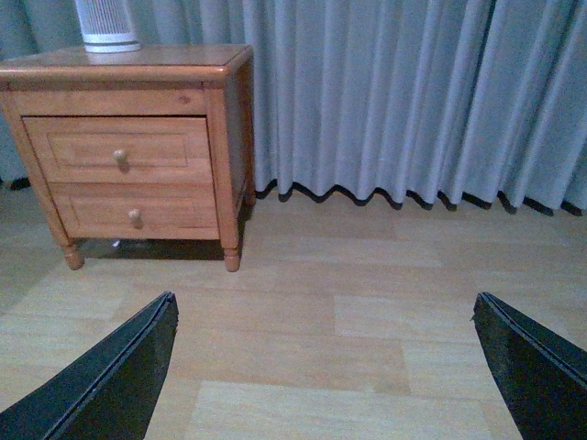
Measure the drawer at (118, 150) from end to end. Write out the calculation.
Real size ≈ 37.3 cm
Edge pixels: (35, 150), (208, 150)
Size in pixels = 208 − 35 = 173 px
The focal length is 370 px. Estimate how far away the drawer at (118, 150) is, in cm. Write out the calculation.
Distance from the camera = focal length × real size / size in pixels = 370 × 37.3 / 173 = 79.8 cm
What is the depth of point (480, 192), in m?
1.185
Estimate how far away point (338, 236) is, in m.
1.127
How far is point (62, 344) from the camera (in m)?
0.751
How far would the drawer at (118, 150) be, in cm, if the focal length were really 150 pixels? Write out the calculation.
Distance from the camera = focal length × real size / size in pixels = 150 × 37.3 / 173 = 32.3 cm
